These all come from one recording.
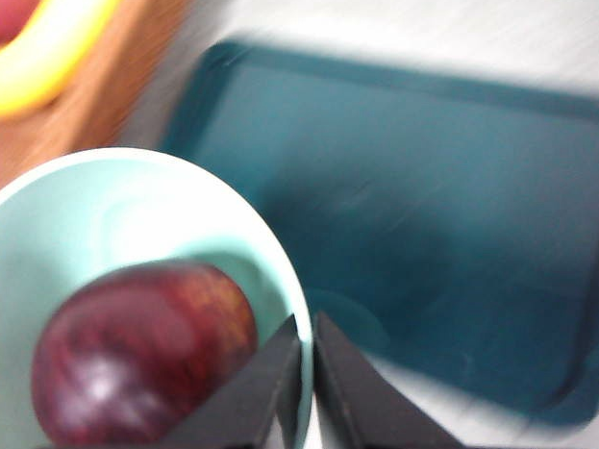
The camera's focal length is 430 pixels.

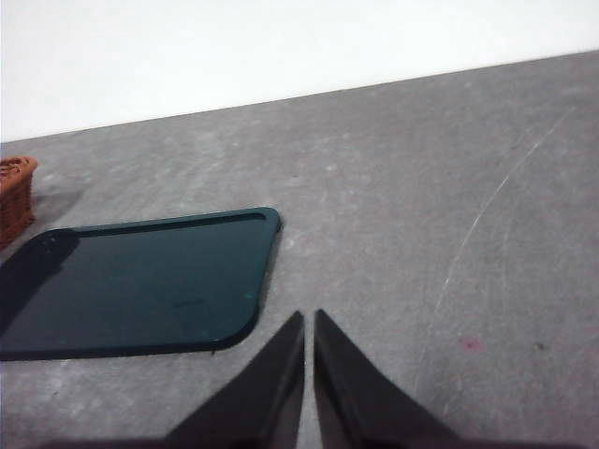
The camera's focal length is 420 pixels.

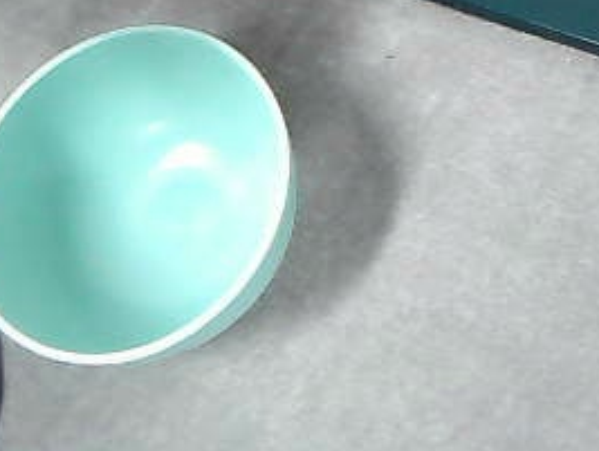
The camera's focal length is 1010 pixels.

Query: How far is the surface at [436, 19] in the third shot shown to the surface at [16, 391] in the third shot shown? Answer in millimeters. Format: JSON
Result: {"value_mm": 213}
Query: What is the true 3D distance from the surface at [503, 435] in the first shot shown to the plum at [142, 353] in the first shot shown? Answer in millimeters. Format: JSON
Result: {"value_mm": 164}
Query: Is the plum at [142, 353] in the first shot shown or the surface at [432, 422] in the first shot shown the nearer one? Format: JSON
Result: {"value": "surface at [432, 422] in the first shot shown"}
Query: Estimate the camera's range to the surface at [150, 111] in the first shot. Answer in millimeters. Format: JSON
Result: {"value_mm": 301}
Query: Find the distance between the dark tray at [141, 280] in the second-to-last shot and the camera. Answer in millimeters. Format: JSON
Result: {"value_mm": 351}
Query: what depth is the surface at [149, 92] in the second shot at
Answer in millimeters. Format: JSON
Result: {"value_mm": 707}
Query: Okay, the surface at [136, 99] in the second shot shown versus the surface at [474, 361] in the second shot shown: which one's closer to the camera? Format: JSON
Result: {"value": "surface at [474, 361] in the second shot shown"}
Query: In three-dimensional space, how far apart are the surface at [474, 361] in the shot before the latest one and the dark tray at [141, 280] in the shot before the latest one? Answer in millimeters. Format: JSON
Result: {"value_mm": 260}
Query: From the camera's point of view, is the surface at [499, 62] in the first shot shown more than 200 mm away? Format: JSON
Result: {"value": true}
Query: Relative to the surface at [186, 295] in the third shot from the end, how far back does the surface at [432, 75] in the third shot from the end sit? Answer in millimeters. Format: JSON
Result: {"value_mm": 122}
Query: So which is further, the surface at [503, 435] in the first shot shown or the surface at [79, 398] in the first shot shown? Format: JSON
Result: {"value": "surface at [503, 435] in the first shot shown"}
